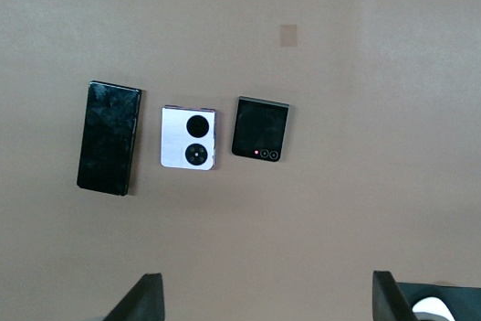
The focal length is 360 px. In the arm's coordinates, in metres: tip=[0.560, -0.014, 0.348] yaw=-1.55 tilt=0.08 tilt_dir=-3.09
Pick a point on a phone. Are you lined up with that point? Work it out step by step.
Phone: pixel (111, 115)
Where the gripper would land: (284, 147)
Gap right in the image ~ -0.241 m
Gap up in the image ~ 0.053 m
Image right, in the arm's axes = (cos(yaw), sin(yaw)) = (cos(-1.55), sin(-1.55)) = (0.021, -1.000)
Image up, in the arm's axes = (-sin(yaw), cos(yaw)) = (1.000, 0.021)
Move = gap right * image right + gap up * image up = -0.241 * (0.021, -1.000) + 0.053 * (1.000, 0.021) = (0.048, 0.242) m
Target = tip + move = (0.560, -0.014) + (0.048, 0.242) = (0.608, 0.228) m
Length of the move = sqrt(0.048**2 + 0.242**2) = 0.247 m
Lined up (within 0.02 m)? 0.247 >= 0.02, so no
